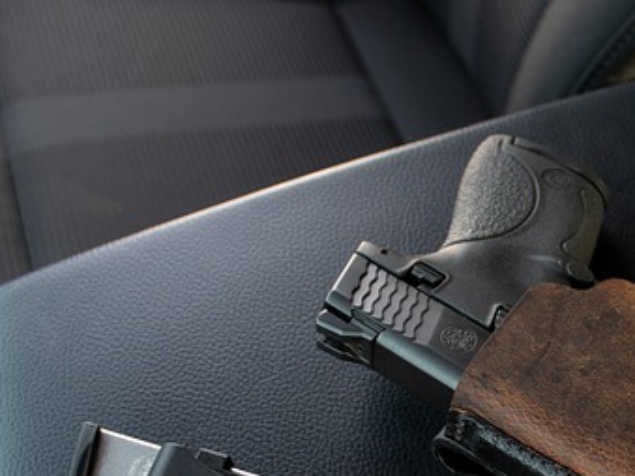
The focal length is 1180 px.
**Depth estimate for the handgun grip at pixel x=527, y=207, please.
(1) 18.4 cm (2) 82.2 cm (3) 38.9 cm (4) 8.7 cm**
3

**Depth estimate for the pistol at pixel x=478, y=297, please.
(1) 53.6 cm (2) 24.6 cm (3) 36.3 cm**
3

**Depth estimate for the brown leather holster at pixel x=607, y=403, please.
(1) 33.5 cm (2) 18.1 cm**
1

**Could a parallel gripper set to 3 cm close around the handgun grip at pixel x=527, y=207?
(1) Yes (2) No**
2

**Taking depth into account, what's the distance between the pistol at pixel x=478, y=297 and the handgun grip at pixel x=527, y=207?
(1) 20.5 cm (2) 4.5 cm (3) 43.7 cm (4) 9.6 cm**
2

